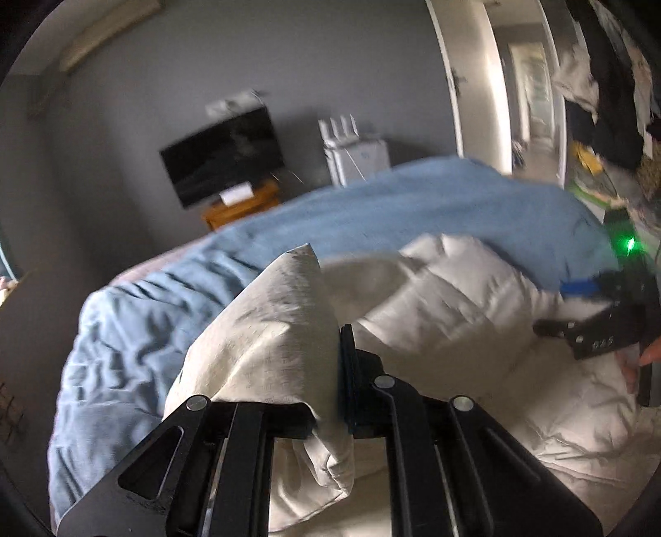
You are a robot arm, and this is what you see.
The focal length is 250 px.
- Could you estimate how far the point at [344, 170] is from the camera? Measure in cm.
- It's roughly 151.2 centimetres from the lens.
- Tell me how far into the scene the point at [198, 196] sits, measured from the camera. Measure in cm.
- 137.3 centimetres or so.
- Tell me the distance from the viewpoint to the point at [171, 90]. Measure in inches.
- About 43.2 inches from the camera.
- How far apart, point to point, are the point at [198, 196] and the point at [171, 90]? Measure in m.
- Around 0.797 metres.
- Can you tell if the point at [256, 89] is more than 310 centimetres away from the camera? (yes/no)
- no
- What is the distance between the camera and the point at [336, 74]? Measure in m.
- It's 1.340 metres away.
